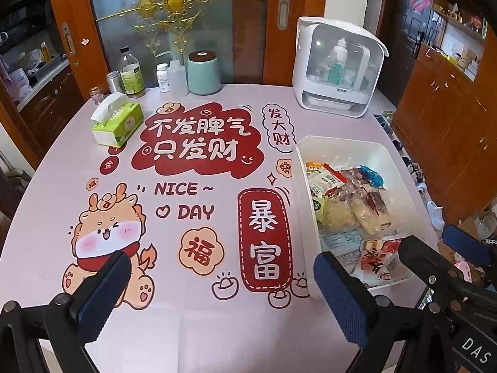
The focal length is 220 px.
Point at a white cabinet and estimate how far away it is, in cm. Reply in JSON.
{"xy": [340, 65], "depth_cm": 49.7}
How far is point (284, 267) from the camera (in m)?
0.353
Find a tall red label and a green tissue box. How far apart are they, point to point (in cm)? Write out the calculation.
Tall red label: at (264, 238), depth: about 38.6 cm
Green tissue box: at (117, 122), depth: about 50.8 cm
Difference in the image plane: about 44.1 cm
Depth difference = 50.8 - 38.6 = 12.2 cm
Distance = sqrt(difference in the image plane^2 + depth difference^2) = sqrt(44.1^2 + 12.2^2) = 45.8 cm
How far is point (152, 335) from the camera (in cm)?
28.7
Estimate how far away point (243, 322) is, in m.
0.300
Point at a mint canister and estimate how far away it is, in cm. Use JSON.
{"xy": [203, 71], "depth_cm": 60.8}
